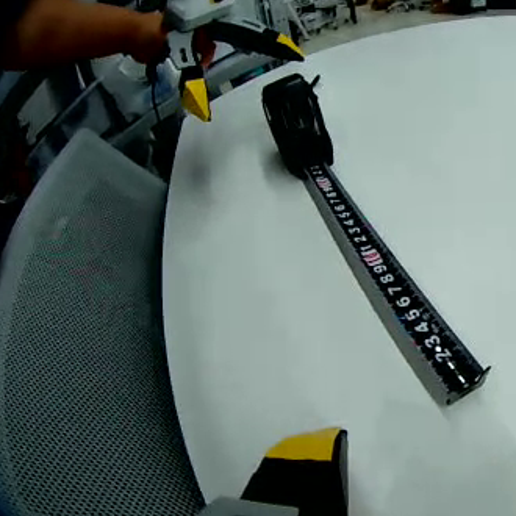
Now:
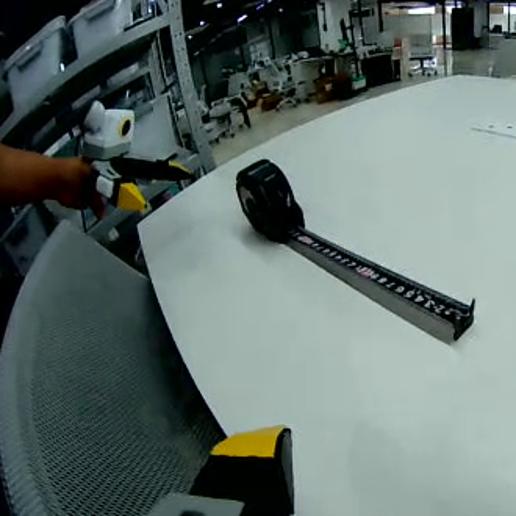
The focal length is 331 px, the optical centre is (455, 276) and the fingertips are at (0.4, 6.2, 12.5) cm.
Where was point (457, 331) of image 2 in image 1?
[453, 397]
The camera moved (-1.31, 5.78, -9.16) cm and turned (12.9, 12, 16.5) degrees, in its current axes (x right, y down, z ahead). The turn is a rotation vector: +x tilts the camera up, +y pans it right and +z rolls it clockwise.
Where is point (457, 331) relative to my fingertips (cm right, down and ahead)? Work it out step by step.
In image 1: (453, 397)
Lens distortion: small
Without the rotation = (453, 397) rotated by (-12.9, -12, -16.5) degrees = (430, 498)
Shift in y = 498 - 331 = 167 px
Pixels from centre = 498 - 276 = 222 px
Depth = (focal length * move down - pixels from centre * move ahead) / shift = (331 * 5.78 - 222 * (-9.16)) / 167 = (1913.18 - (-2033.52)) / 167 = 3946.7 / 167 = 23.6 cm
Right of the camera = (x - centre x) * depth / focal length = (457 - 455) * 23.6 / 331 = 0.1 cm
Down from the camera = (y - centre y) * depth / focal length = (331 - 276) * 23.6 / 331 = 3.9 cm
From the fingertips = (right, down, depth) - fingertips = (0.1, 3.9, 23.6) - (0.4, 6.2, 12.5) = (-0.3, -2.3, 11.1) cm
Between the fingers? no
